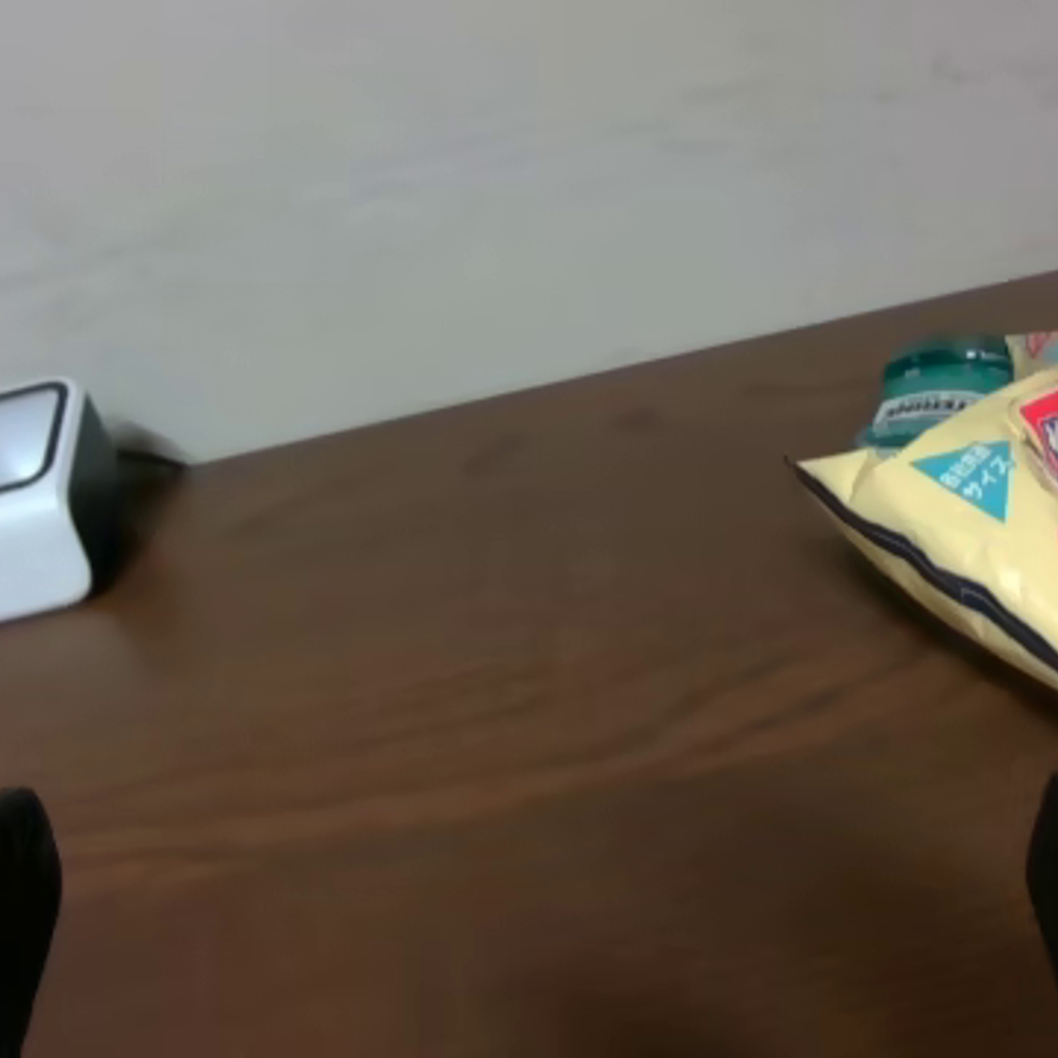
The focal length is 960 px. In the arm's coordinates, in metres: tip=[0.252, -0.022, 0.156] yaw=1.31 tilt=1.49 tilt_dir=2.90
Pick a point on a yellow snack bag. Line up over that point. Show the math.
Yellow snack bag: pixel (1038, 501)
Going straight down, the gripper lands: below the picture
Offset right in the picture ≈ 0.133 m
Offset up in the picture ≈ 0.181 m
Picture right, in the arm's axes = (cos(yaw), sin(yaw)) = (cos(1.31), sin(1.31)) = (0.258, 0.966)
Picture up, in the arm's axes = (-sin(yaw), cos(yaw)) = (-0.966, 0.258)
Move = offset right × picture right + offset up × picture up = 0.133 × (0.258, 0.966) + 0.181 × (-0.966, 0.258) = (-0.141, 0.175) m
Target = tip + move = (0.252, -0.022) + (-0.141, 0.175) = (0.111, 0.153) m
Distance to move = √((-0.141)² + 0.175²) = 0.225 m
Already lined up (within 0.02 m)? 0.225 ≥ 0.02, so no
